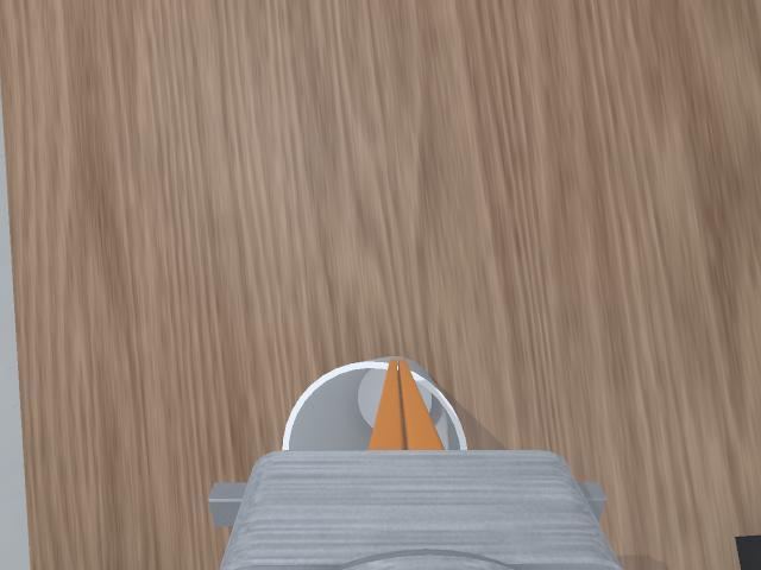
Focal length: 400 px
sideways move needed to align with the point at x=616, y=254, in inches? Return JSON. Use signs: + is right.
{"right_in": 6.3}

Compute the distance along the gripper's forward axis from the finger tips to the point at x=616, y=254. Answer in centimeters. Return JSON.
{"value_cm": 12.6}

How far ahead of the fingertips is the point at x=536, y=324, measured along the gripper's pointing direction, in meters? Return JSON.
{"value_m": 0.110}

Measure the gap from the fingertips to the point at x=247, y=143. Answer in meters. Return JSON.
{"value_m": 0.241}

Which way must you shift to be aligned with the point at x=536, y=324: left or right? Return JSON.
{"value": "right"}

